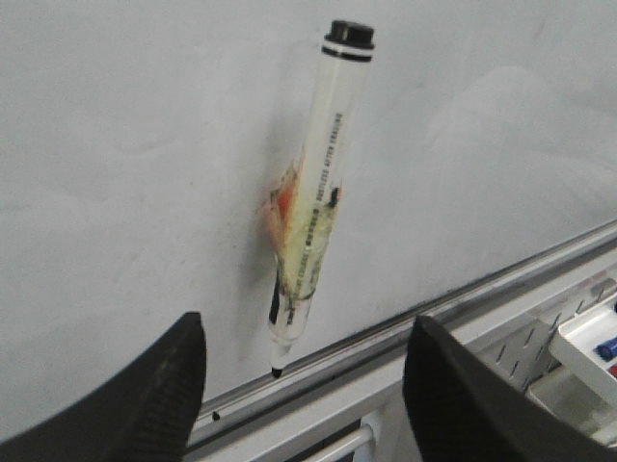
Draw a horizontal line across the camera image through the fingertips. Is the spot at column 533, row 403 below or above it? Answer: In the camera image, the spot at column 533, row 403 is below the fingertips.
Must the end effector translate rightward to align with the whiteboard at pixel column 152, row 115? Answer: No
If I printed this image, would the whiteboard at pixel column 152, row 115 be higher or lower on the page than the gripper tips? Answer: In the image, the whiteboard at pixel column 152, row 115 appears higher than the gripper tips.
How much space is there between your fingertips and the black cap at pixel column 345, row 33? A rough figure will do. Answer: Something like 8 centimetres.
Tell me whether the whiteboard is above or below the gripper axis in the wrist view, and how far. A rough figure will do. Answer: 5 centimetres up relative to the gripper axis.
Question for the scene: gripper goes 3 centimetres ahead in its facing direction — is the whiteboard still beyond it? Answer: Yes
